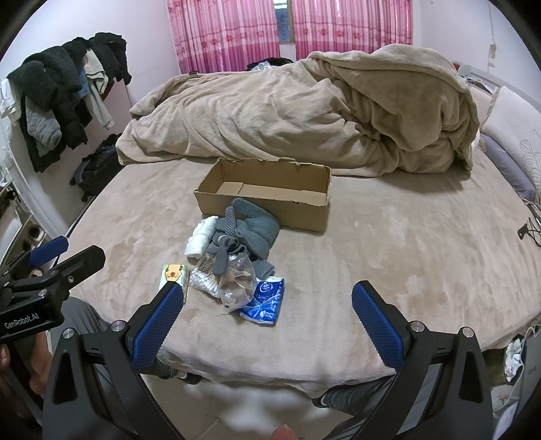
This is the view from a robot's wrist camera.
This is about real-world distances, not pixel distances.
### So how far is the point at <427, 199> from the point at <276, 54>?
It's about 255.3 centimetres.

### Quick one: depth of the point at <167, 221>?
Approximately 43.0 centimetres.

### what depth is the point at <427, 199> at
42.1 centimetres or so.

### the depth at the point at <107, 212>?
48.2 centimetres from the camera.

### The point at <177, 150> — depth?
Its depth is about 59.9 centimetres.

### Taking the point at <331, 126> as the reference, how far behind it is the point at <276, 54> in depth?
My estimate is 153.4 centimetres.

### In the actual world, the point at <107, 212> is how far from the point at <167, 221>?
It's about 25.7 centimetres.

